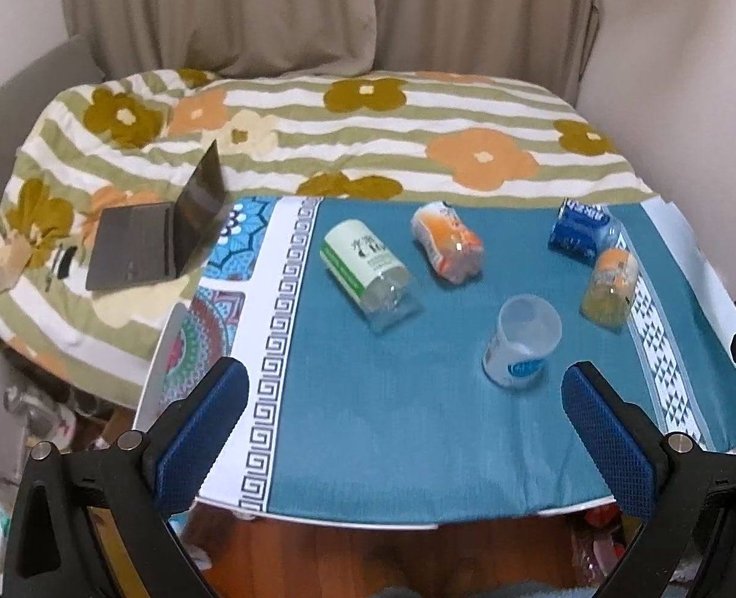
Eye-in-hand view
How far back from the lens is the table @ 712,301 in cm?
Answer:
The table @ 712,301 sits about 32 centimetres away.
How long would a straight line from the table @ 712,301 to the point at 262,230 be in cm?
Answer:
The distance is about 60 centimetres.
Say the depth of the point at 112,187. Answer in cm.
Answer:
Close to 82 centimetres.
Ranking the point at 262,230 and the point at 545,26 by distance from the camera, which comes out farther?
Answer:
The point at 545,26 is deeper.
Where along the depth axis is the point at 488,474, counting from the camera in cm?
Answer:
Approximately 29 centimetres.
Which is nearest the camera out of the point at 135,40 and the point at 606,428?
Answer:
That's the point at 606,428.
